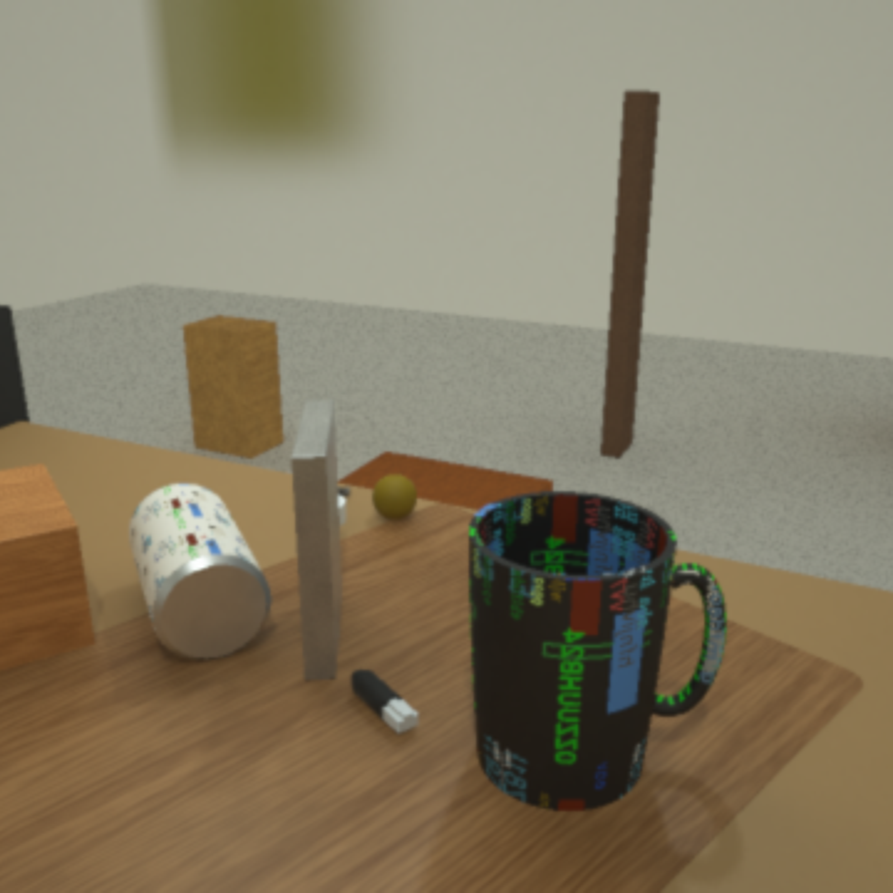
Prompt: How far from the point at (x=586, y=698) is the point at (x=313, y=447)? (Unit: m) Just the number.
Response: 0.186

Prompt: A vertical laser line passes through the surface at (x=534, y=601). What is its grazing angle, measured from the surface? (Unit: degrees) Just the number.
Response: 1

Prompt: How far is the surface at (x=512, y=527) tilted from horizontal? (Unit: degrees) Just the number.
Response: 89

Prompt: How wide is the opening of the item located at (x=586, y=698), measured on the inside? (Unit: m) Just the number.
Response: 0.084

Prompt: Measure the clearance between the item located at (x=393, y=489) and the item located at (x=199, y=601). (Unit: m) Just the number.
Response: 0.117

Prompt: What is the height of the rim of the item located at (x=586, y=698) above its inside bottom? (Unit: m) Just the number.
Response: 0.115

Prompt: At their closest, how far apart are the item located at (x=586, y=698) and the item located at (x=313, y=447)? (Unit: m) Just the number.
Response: 0.085

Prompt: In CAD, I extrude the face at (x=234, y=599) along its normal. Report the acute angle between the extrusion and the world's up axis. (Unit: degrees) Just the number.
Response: 90

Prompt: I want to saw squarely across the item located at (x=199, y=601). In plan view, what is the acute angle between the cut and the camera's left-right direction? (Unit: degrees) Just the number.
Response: 25

